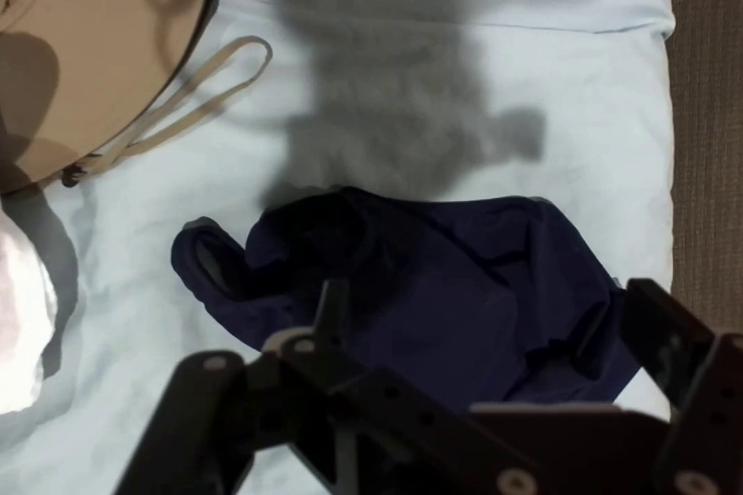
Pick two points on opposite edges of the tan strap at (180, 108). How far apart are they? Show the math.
True size ≈ 13.1 cm
Edges: (97, 174), (267, 42)
Size in the image = √((267 - 97)² + (174 - 42)²) = 215 px
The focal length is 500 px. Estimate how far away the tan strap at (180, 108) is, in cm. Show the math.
Distance from the camera = focal length · true size / size in the image = 500 · 13.1 / 215 = 30.5 cm
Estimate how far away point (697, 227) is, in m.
1.334
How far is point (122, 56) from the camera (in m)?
0.287
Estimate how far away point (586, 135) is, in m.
0.347
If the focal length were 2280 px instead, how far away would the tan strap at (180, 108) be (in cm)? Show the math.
Distance from the camera = focal length · true size / size in the image = 2280 · 13.1 / 215 = 138.9 cm
